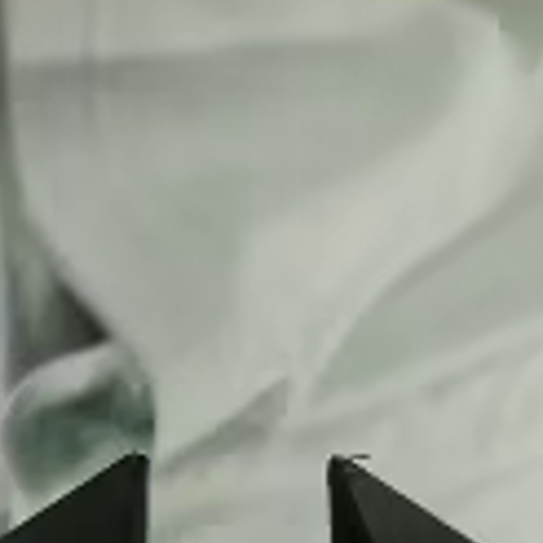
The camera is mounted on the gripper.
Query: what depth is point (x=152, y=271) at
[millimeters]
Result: Around 238mm
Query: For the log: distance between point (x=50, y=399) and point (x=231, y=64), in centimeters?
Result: Around 8.4cm
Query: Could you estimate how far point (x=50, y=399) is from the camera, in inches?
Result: Around 9.2in
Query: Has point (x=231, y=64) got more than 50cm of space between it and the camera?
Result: Nope
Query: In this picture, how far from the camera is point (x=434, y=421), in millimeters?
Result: Around 317mm
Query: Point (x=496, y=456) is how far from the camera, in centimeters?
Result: Around 34.2cm
